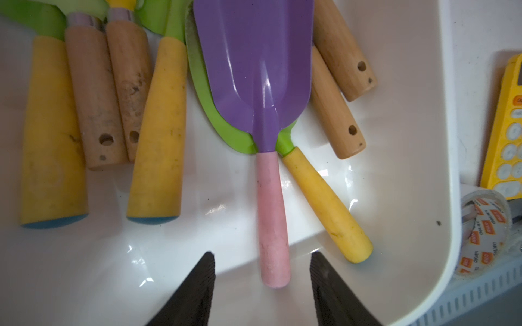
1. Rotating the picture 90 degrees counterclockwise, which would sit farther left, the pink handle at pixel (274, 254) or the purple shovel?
the purple shovel
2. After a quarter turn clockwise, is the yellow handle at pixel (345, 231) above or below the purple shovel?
below
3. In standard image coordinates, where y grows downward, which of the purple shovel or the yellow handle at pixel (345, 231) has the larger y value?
the yellow handle
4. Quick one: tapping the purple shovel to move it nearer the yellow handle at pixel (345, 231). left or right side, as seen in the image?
left
